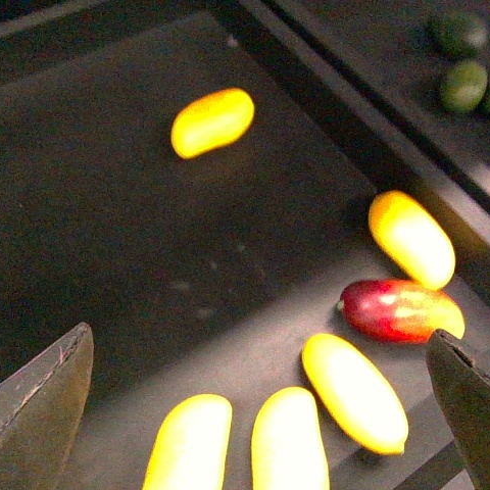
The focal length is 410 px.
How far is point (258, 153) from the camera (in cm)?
56.0
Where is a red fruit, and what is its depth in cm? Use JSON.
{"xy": [392, 310], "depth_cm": 39.8}
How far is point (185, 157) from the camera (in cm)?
53.9
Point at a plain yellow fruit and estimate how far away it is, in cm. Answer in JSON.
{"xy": [353, 390], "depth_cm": 35.5}
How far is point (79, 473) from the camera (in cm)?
36.9
